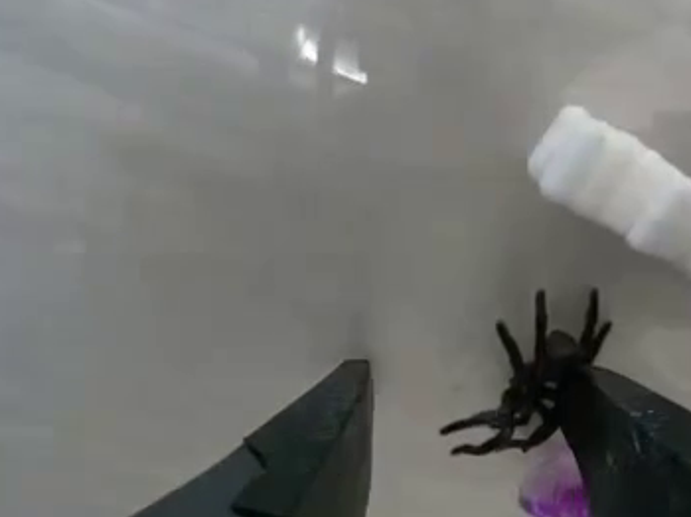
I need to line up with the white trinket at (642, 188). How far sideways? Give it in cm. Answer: 1.8 centimeters to the right
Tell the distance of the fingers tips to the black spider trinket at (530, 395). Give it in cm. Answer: Approximately 0.7 centimeters
